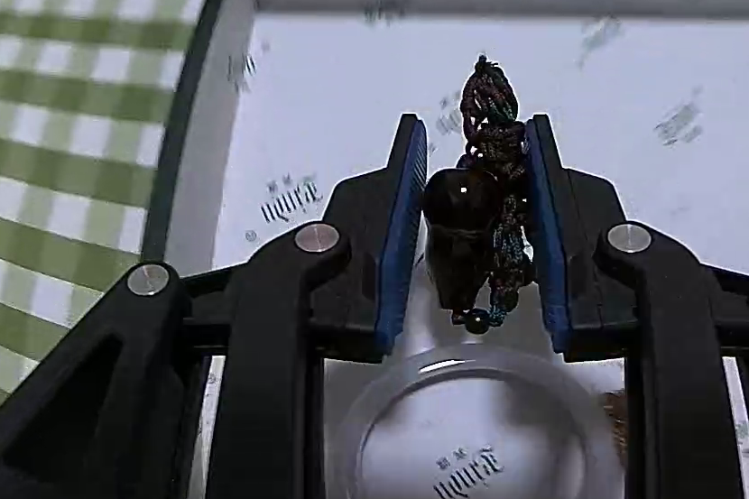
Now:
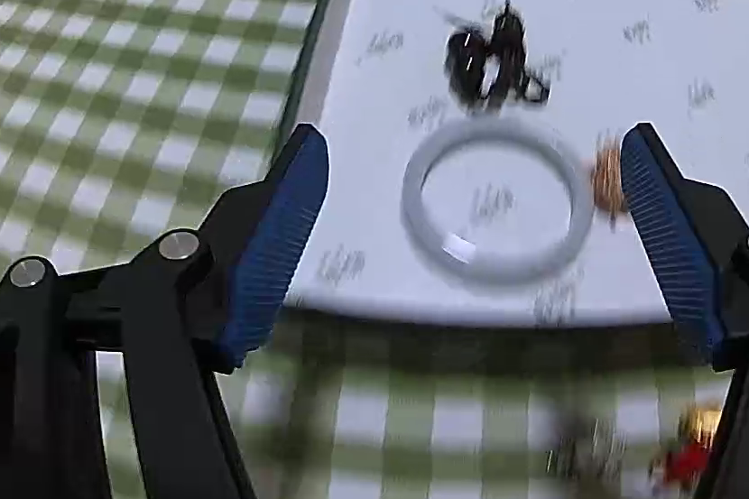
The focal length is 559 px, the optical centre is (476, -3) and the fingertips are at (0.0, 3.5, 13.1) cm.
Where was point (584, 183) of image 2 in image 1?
[599, 421]
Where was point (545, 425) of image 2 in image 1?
out of view
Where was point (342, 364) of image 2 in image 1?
out of view
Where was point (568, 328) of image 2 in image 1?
out of view
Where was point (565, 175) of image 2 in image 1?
[571, 413]
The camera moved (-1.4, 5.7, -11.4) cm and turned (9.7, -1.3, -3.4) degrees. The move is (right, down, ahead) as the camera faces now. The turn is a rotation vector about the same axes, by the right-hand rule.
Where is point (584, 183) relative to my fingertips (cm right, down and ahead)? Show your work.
In image 1: (599, 421)
Lens distortion: too large to triangulate
Depth by eye ~ 19.6 cm
Right of the camera ~ 4.0 cm
Down from the camera ~ 6.9 cm
Offset = (right, down, depth) - fingertips = (4.0, 6.9, 19.6) - (0.0, 3.5, 13.1) = (4.0, 3.4, 6.5) cm
Between the fingers? no
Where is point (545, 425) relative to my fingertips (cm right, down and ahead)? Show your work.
In image 1: out of view, so can't triangulate
Depth by eye ~ 13.3 cm
Right of the camera ~ 2.1 cm
Down from the camera ~ 13.2 cm
Offset = (right, down, depth) - fingertips = (2.1, 13.2, 13.3) - (0.0, 3.5, 13.1) = (2.1, 9.7, 0.2) cm
Between the fingers? no
